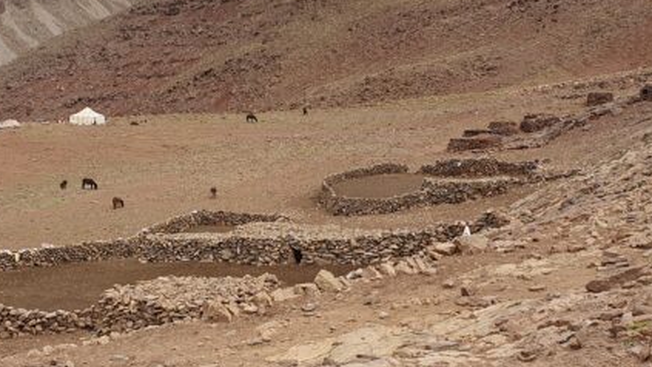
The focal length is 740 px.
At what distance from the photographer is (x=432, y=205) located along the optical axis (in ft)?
70.1

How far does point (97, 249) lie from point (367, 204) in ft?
25.6

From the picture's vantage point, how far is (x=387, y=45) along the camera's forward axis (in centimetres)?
6769

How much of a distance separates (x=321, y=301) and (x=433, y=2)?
64.0 m

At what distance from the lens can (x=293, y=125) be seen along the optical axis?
145 ft

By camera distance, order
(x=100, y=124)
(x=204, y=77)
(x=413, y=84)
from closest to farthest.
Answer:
(x=100, y=124), (x=413, y=84), (x=204, y=77)

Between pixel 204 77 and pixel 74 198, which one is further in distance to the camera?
pixel 204 77

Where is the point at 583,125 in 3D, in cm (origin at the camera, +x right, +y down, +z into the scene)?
(1022, -229, 2966)

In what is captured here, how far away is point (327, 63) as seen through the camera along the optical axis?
69750 mm

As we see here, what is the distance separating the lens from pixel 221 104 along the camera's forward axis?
233 feet

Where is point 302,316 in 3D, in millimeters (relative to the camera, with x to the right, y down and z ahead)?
(-310, 1785, 9895)

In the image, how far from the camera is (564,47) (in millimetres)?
53746

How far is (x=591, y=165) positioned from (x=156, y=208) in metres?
13.1

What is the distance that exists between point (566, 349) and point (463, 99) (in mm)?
40746

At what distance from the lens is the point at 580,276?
894cm

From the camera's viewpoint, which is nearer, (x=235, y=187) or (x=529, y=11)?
(x=235, y=187)

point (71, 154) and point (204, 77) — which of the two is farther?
point (204, 77)

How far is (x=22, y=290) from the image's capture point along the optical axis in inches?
615

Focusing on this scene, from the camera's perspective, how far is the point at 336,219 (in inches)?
839

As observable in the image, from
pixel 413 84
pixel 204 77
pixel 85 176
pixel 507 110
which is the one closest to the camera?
pixel 85 176

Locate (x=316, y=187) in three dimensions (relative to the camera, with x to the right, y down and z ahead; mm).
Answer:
(-323, 138, 25901)

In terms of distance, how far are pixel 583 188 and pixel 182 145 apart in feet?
87.4

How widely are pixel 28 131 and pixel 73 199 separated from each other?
17972mm
